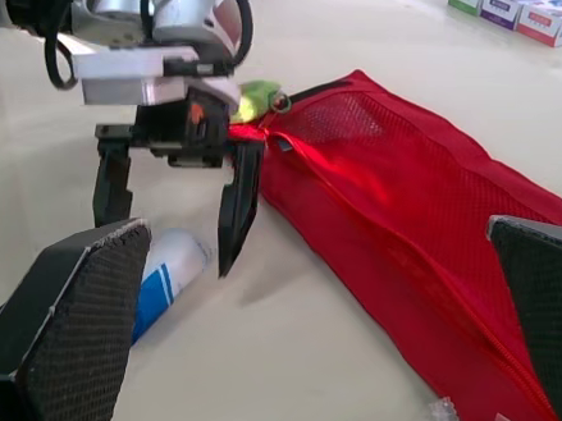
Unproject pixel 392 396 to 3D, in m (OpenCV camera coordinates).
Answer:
(0.057, 0.095, 0.256)

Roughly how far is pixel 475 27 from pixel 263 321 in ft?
1.724

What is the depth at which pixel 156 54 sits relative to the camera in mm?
248

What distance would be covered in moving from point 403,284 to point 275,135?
0.548ft

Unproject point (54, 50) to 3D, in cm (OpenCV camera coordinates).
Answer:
(-13.9, -9.8, 29.9)

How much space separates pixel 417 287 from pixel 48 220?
261mm

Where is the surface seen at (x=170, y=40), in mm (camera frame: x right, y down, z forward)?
(-62, -96, 279)

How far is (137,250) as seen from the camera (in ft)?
0.315

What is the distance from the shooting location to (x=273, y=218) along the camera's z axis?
1.180ft

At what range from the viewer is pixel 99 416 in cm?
7.3

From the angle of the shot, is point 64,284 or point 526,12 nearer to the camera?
point 64,284

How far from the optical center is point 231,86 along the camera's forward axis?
309 mm

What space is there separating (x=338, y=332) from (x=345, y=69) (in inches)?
13.23

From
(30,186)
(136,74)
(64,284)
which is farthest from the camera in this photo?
(30,186)

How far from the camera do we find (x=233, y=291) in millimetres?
308

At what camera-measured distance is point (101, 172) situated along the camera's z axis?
0.311m

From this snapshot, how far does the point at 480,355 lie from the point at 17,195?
0.343 meters

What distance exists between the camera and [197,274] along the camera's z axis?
0.315 metres

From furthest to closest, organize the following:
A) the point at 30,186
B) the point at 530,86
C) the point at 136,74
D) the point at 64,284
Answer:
the point at 530,86
the point at 30,186
the point at 136,74
the point at 64,284

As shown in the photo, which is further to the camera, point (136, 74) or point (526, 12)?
point (526, 12)

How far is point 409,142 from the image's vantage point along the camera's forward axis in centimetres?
40.3

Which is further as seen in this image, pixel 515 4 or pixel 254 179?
pixel 515 4

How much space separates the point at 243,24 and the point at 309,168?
124mm
